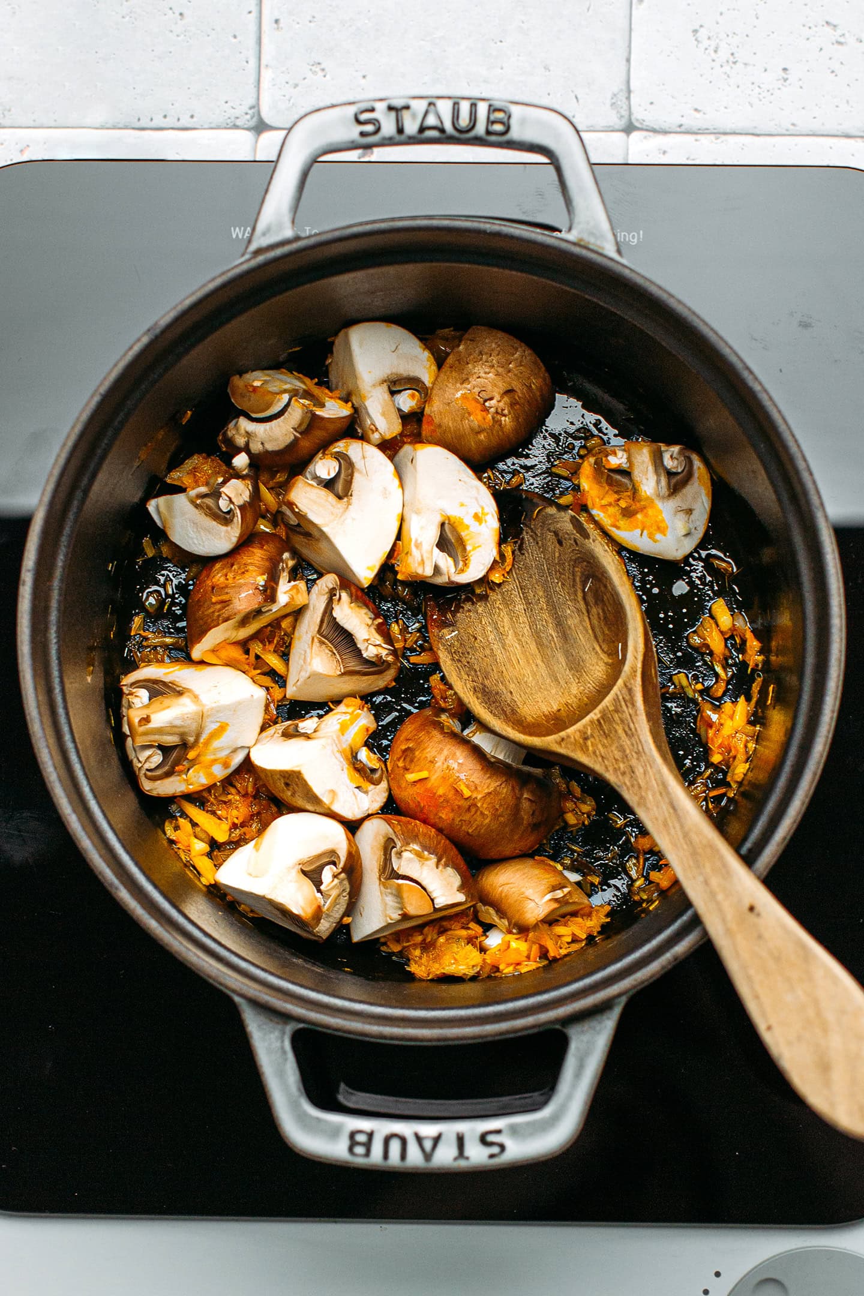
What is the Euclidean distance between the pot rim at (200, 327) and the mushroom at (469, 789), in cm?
16.0 centimetres
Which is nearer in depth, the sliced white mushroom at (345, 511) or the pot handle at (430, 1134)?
the pot handle
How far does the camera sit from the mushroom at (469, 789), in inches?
13.4 inches
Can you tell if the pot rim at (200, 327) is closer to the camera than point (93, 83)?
yes
